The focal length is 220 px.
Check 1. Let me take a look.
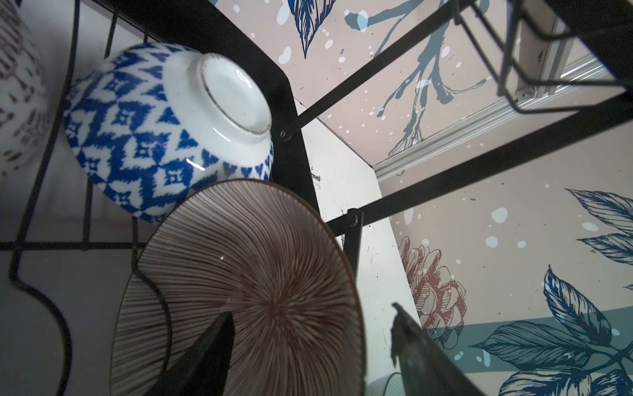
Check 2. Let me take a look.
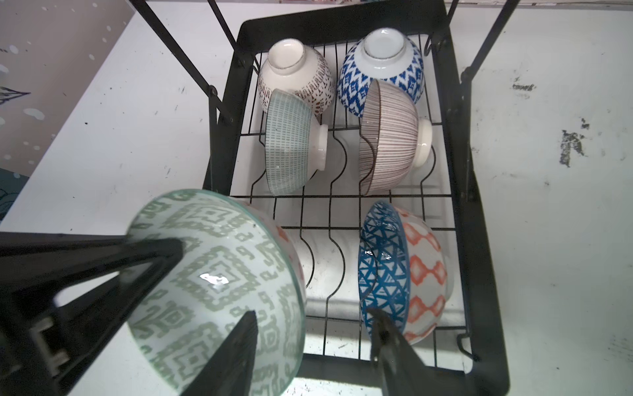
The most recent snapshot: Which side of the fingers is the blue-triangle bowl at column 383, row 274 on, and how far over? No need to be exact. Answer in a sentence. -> The left-right offset of the blue-triangle bowl at column 383, row 274 with respect to the end effector is 8 centimetres to the right.
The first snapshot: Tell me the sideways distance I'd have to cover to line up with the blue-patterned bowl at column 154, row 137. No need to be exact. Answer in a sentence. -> The left/right gap between the gripper fingers and the blue-patterned bowl at column 154, row 137 measures 7 centimetres to the left.
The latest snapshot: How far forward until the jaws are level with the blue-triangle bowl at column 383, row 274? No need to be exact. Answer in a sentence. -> Depth-wise, along the approach, the blue-triangle bowl at column 383, row 274 lies in front of the fingers by 12 centimetres.
